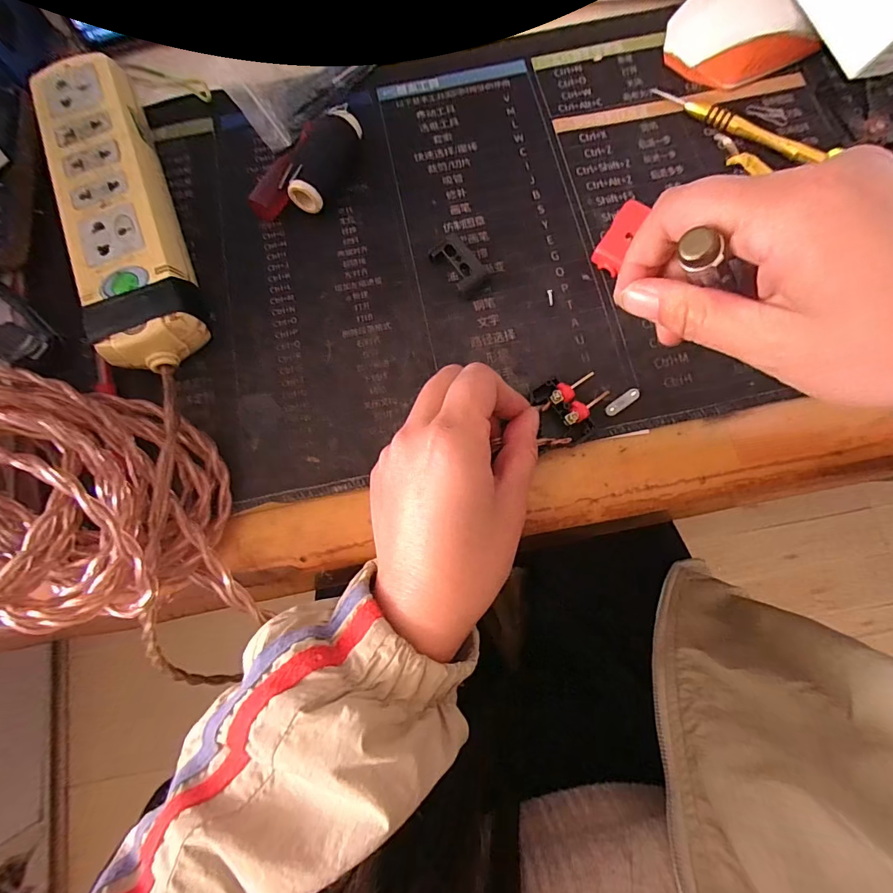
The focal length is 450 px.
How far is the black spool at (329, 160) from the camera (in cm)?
27.9
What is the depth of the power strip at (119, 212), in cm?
27.2
